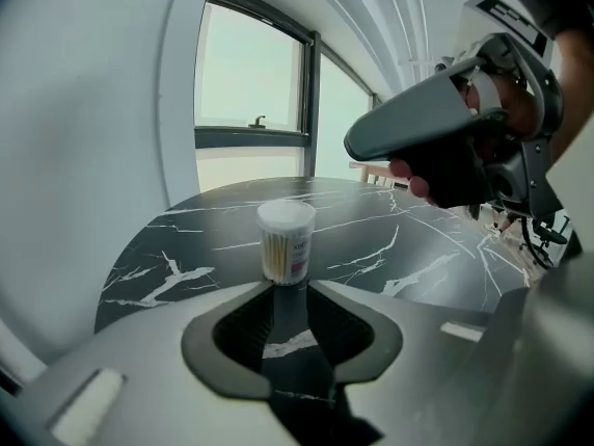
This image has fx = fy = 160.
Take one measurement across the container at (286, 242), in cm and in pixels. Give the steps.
Actual size ≈ 4.6 cm
Edge pixels: (261, 242), (311, 242)
Apparent size = 311 − 261 = 50 px
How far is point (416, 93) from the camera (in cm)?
5.9
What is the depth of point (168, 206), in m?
0.38
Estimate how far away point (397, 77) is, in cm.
162.7
